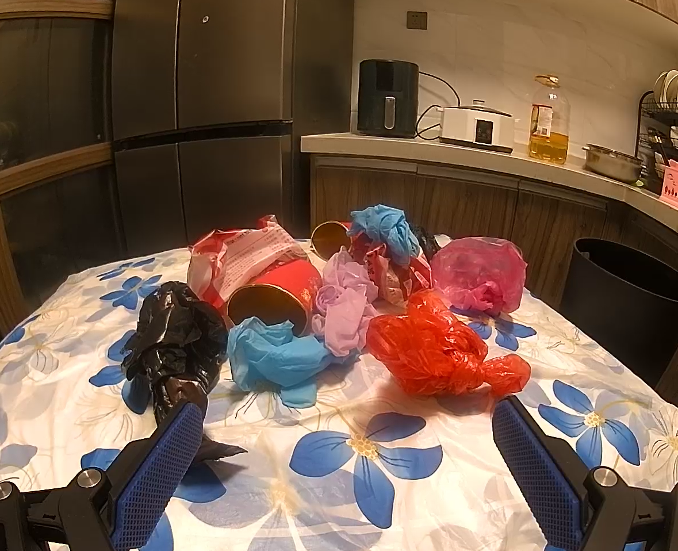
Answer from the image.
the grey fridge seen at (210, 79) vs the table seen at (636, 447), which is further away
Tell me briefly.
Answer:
The grey fridge is further away.
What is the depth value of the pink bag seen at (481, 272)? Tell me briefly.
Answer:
It's roughly 15.0 inches from the lens.
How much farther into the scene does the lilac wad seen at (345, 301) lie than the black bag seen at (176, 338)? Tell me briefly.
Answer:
Looks like 3.6 inches.
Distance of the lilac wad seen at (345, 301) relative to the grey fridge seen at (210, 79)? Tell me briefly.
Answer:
Around 35.2 inches, point to point.
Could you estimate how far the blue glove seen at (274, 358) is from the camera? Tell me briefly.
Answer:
9.9 inches or so.
